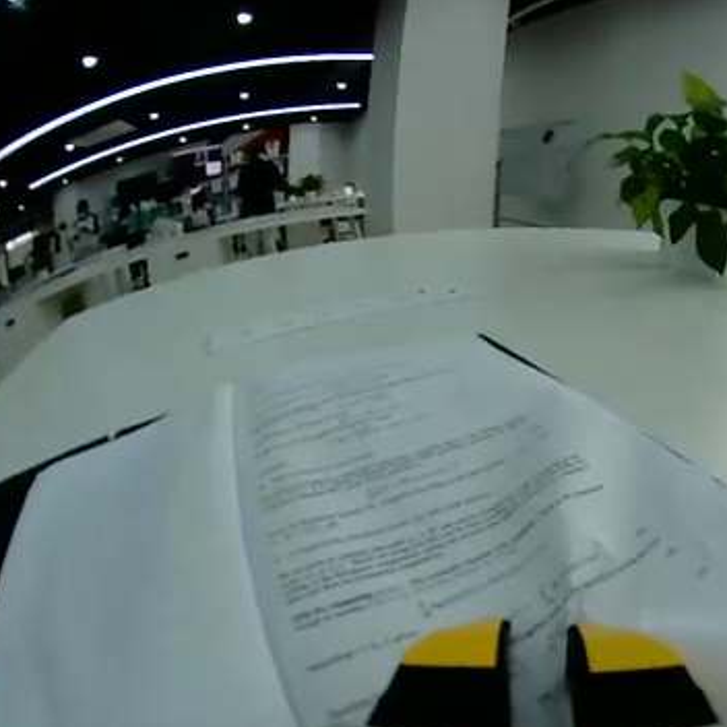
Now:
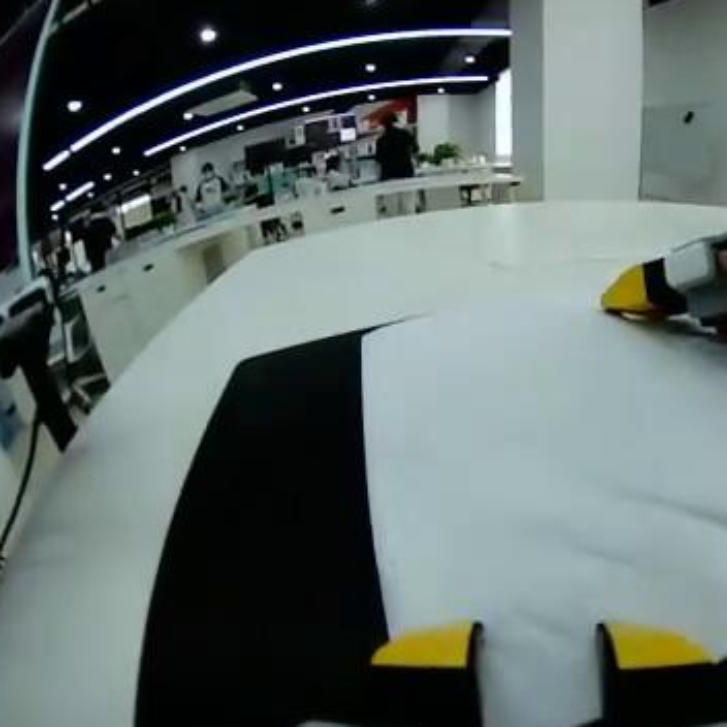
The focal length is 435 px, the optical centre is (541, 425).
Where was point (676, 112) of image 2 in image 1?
[535, 132]
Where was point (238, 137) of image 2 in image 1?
[118, 169]
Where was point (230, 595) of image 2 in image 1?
out of view
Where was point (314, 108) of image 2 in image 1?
[191, 138]
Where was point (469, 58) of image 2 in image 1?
[341, 85]
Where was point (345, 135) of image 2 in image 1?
[211, 169]
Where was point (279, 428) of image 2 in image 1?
out of view
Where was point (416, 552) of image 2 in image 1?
out of view
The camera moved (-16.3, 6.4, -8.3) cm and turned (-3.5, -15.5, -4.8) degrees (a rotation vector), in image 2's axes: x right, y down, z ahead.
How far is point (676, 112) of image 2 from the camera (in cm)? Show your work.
Match in image 1: (535, 132)
Lens distortion: too large to triangulate
Depth ≈ 264.1 cm
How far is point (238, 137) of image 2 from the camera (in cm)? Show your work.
Match in image 1: (118, 169)
Lens distortion: too large to triangulate
Depth ≈ 432.2 cm
